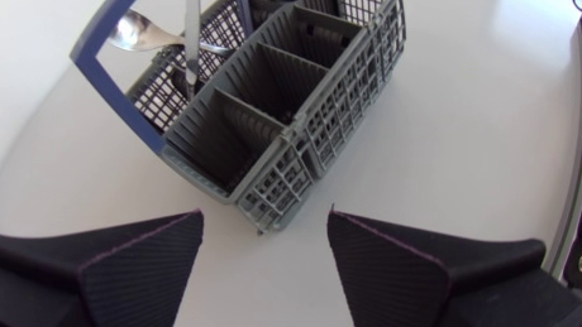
Does the knife at [191, 0] fall at a range of less than 9 inches from the camera? Yes
Let me know the depth of the spoon at [130, 29]. No need to be exact. 8 inches
Which is the closer of the two, the surface at [104, 25] or the surface at [251, 124]? The surface at [104, 25]
depth from camera for the surface at [486, 78]
No need to be exact. 11 inches
